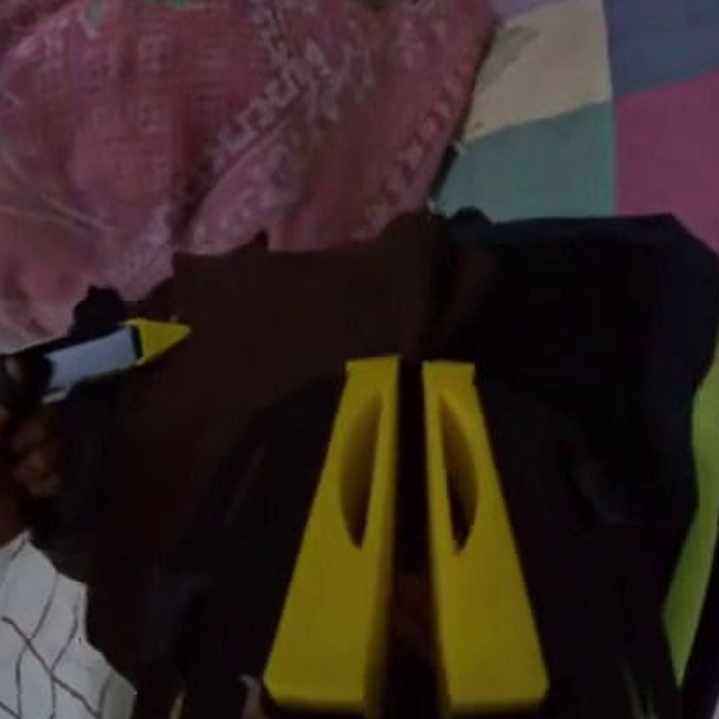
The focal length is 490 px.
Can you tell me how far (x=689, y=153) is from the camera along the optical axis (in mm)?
666

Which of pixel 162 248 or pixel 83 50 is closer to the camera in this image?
pixel 83 50

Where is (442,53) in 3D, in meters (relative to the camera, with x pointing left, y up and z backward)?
(-0.166, 0.697, -1.006)

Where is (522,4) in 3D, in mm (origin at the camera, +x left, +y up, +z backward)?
(-395, 958, -1094)

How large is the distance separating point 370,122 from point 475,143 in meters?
0.257

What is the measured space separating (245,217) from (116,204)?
23.8cm

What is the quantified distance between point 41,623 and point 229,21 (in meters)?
1.643

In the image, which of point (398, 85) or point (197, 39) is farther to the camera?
point (398, 85)

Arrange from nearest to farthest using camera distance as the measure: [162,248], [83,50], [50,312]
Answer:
[83,50], [162,248], [50,312]

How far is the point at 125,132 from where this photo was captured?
0.691m

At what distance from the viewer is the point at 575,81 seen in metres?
0.899

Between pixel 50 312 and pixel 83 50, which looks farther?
pixel 50 312

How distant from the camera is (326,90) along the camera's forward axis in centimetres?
80.6

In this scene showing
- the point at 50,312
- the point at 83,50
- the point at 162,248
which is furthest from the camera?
the point at 50,312

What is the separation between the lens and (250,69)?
708 millimetres

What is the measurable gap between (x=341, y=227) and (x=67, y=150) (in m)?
0.494

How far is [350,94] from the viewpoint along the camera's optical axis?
0.845m

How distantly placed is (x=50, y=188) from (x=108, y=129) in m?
0.202

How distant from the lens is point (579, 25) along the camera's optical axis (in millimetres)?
971

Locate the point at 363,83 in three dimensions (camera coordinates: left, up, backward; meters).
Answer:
(0.005, 0.517, -0.861)

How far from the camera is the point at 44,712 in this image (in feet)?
3.395

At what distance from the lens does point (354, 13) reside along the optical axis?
83.2 cm

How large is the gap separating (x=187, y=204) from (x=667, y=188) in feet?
2.543
